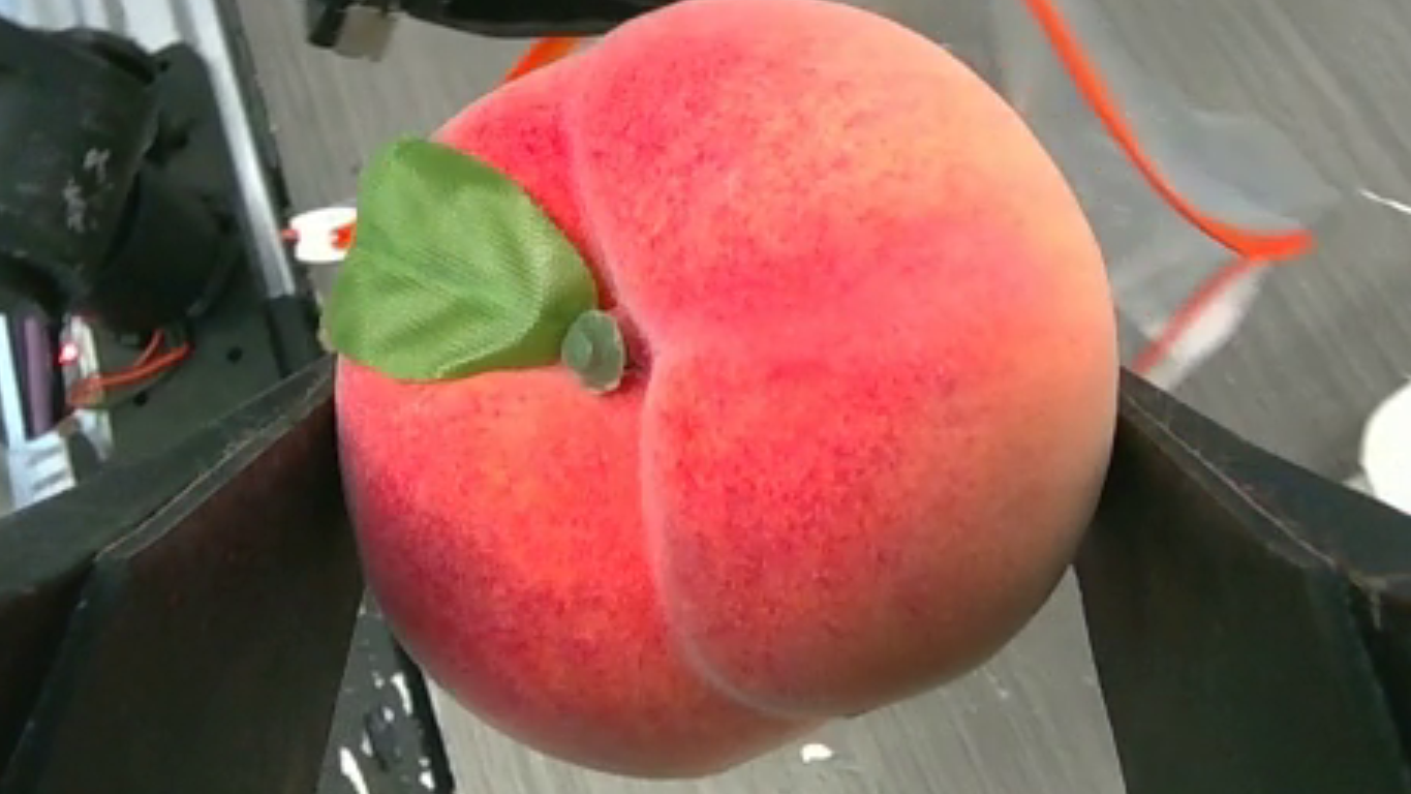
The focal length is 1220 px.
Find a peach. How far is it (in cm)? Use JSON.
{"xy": [826, 494], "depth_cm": 9.8}
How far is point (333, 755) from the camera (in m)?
0.412
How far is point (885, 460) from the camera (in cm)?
9.9
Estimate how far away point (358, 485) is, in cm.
11.6
